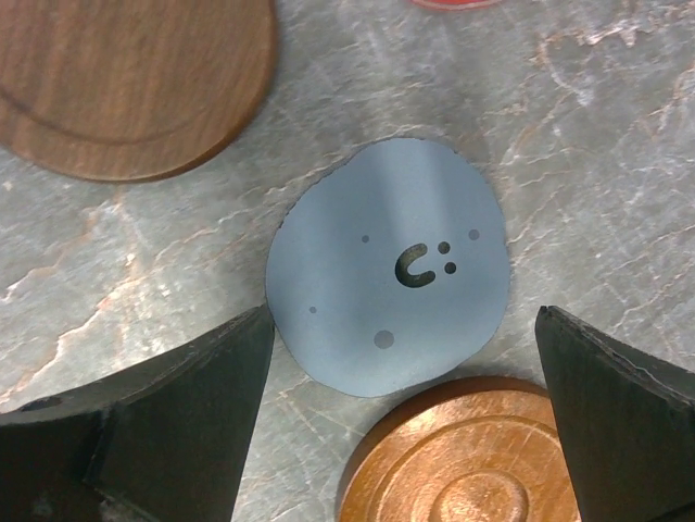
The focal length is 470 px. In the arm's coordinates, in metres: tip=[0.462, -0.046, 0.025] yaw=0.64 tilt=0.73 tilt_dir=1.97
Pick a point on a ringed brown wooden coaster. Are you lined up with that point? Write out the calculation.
Ringed brown wooden coaster: at (114, 87)
Where the gripper would land if it went straight down: (397, 306)
Gap right in the picture ~ -0.079 m
Gap up in the picture ~ 0.068 m
Picture right, in the arm's axes = (cos(yaw), sin(yaw)) = (cos(0.64), sin(0.64)) = (0.802, 0.597)
Picture up, in the arm's axes = (-sin(yaw), cos(yaw)) = (-0.597, 0.802)
Move = gap right * picture right + gap up * picture up = -0.079 * (0.802, 0.597) + 0.068 * (-0.597, 0.802) = (-0.104, 0.007) m
Target = tip + move = (0.462, -0.046) + (-0.104, 0.007) = (0.358, -0.039) m
Length of the move = sqrt((-0.104)**2 + 0.007**2) = 0.104 m
Lined up (within 0.02 m)? 0.104 >= 0.02, so no
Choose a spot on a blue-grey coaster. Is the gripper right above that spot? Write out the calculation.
Blue-grey coaster: at (389, 261)
Where the gripper would land if it went straight down: (397, 306)
Gap right in the picture ~ -0.002 m
Gap up in the picture ~ 0.015 m
Picture right, in the arm's axes = (cos(yaw), sin(yaw)) = (cos(0.64), sin(0.64)) = (0.802, 0.597)
Picture up, in the arm's axes = (-sin(yaw), cos(yaw)) = (-0.597, 0.802)
Move = gap right * picture right + gap up * picture up = -0.002 * (0.802, 0.597) + 0.015 * (-0.597, 0.802) = (-0.011, 0.011) m
Target = tip + move = (0.462, -0.046) + (-0.011, 0.011) = (0.451, -0.035) m
Length of the move = sqrt((-0.011)**2 + 0.011**2) = 0.016 m
Lined up (within 0.02 m)? 0.016 < 0.02, so yes
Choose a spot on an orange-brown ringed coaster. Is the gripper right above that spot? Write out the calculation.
Orange-brown ringed coaster: at (456, 461)
Where the gripper would land if it went straight down: (397, 306)
Gap right in the picture ~ 0.022 m
Gap up in the picture ~ -0.059 m
Picture right, in the arm's axes = (cos(yaw), sin(yaw)) = (cos(0.64), sin(0.64)) = (0.802, 0.597)
Picture up, in the arm's axes = (-sin(yaw), cos(yaw)) = (-0.597, 0.802)
Move = gap right * picture right + gap up * picture up = 0.022 * (0.802, 0.597) + (-0.059) * (-0.597, 0.802) = (0.053, -0.034) m
Target = tip + move = (0.462, -0.046) + (0.053, -0.034) = (0.515, -0.080) m
Length of the move = sqrt(0.053**2 + (-0.034)**2) = 0.063 m
Lined up (within 0.02 m)? 0.063 >= 0.02, so no
